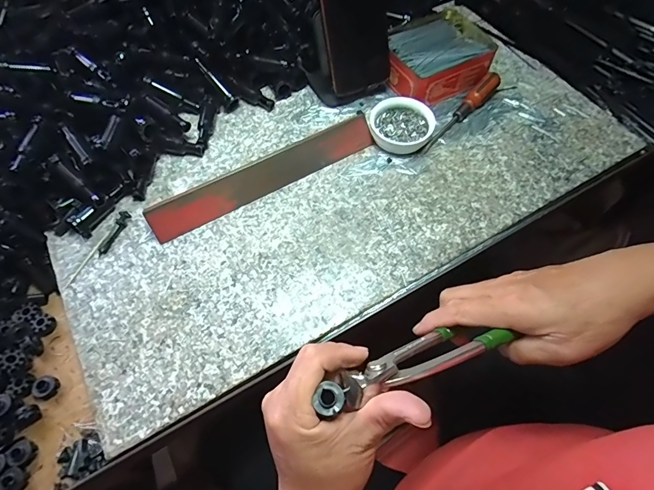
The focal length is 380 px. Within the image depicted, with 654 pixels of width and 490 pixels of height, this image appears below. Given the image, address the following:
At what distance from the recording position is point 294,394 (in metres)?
0.22

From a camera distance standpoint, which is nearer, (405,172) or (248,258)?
(248,258)

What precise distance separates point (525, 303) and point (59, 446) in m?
0.39

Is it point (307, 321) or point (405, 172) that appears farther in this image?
point (405, 172)

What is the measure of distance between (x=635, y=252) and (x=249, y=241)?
323 millimetres

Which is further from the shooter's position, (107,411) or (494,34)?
(494,34)

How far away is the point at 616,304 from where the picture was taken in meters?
0.25

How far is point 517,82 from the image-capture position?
51.1cm

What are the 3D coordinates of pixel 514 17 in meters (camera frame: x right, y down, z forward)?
(0.283, -0.345, 0.578)

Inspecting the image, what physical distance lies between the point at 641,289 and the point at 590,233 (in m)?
0.66

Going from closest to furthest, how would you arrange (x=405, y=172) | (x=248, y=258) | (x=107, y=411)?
1. (x=107, y=411)
2. (x=248, y=258)
3. (x=405, y=172)

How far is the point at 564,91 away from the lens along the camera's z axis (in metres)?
0.51

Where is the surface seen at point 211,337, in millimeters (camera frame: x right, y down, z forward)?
(-104, 83, 344)

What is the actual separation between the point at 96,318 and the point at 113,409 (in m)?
0.09

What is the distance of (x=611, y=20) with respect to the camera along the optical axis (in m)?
0.52

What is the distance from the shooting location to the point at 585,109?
0.49 meters

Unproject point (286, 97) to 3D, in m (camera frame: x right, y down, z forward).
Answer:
(-0.053, -0.190, 0.492)

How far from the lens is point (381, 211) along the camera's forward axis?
1.345ft

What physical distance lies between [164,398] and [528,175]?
434 mm

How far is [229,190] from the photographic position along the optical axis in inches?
16.08

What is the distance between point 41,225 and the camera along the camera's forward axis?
404 millimetres

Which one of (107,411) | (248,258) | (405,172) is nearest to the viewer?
(107,411)

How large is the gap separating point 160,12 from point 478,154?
42.1 centimetres
